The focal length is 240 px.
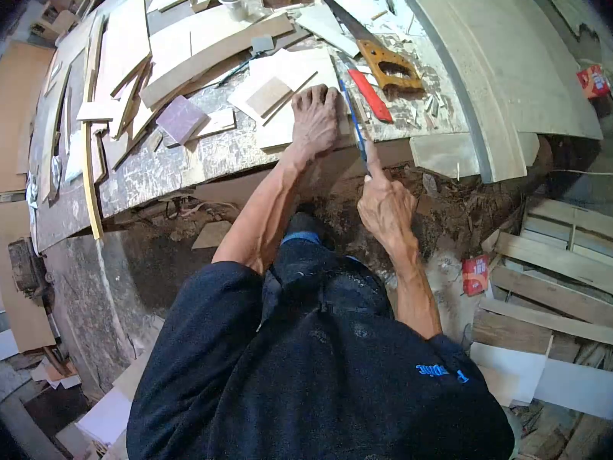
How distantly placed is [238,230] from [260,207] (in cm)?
4.4

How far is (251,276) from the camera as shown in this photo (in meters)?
0.271

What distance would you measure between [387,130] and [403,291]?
1.038 feet

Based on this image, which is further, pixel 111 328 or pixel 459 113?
pixel 111 328

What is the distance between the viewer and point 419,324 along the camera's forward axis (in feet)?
1.005

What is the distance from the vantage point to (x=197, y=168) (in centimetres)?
43.8

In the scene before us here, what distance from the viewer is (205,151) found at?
434 mm

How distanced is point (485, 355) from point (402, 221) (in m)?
1.690

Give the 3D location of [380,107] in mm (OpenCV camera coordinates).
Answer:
(150, -248, 414)

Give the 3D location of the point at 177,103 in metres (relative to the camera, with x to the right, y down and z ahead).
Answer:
(-0.281, -0.273, 0.401)

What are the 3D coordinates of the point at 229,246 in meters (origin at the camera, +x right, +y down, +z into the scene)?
(-0.097, 0.021, 0.283)

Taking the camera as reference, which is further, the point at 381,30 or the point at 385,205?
the point at 381,30

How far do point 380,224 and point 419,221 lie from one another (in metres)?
1.145

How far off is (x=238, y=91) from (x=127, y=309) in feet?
6.614

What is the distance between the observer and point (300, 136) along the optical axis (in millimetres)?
370

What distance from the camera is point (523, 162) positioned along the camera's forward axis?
390 millimetres

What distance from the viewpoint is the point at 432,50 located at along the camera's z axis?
41.3 cm

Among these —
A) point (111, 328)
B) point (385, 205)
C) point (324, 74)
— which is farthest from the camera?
point (111, 328)

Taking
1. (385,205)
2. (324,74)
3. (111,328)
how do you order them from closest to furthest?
1. (385,205)
2. (324,74)
3. (111,328)

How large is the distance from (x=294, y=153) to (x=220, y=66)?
0.987 ft

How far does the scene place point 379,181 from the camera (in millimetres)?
320

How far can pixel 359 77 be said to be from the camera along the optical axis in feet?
1.313
